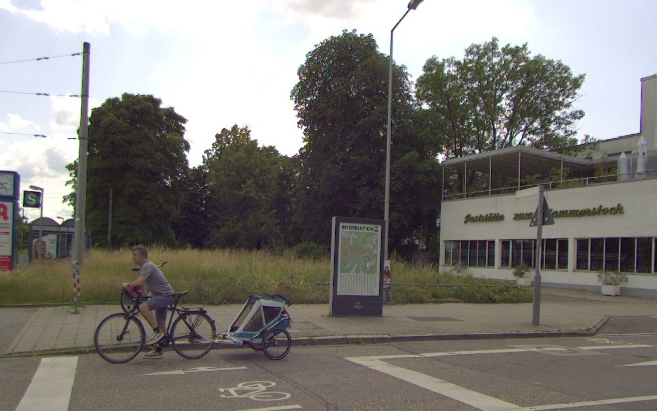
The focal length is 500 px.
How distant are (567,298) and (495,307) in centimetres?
565

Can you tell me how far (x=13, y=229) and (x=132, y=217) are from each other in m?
41.7

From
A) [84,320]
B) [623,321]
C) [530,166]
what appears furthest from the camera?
[530,166]

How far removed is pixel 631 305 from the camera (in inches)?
706

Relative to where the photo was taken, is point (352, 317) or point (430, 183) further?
point (430, 183)

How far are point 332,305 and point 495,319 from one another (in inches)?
153

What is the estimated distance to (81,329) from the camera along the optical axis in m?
8.30

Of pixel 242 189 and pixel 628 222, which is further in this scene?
pixel 242 189

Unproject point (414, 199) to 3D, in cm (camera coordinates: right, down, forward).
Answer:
(560, -34, 3350)

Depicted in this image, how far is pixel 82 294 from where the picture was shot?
39.6ft

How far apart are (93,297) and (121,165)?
5025 cm

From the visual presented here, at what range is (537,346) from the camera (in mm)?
9095

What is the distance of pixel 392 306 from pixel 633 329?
226 inches

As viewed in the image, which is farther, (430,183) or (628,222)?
(430,183)

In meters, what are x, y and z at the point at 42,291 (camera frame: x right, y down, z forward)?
(-7.38, 2.12, 12.08)

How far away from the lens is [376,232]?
12635mm

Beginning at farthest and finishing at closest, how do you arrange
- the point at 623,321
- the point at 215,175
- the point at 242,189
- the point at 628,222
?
the point at 215,175 > the point at 242,189 > the point at 628,222 > the point at 623,321

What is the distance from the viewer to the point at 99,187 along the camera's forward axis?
5356cm

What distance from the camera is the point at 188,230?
67.9 metres

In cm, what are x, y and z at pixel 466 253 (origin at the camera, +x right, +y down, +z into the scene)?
(820, 280, 3042)

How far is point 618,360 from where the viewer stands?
313 inches

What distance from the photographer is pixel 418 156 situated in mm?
34370

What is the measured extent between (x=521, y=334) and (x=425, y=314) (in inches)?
93.2
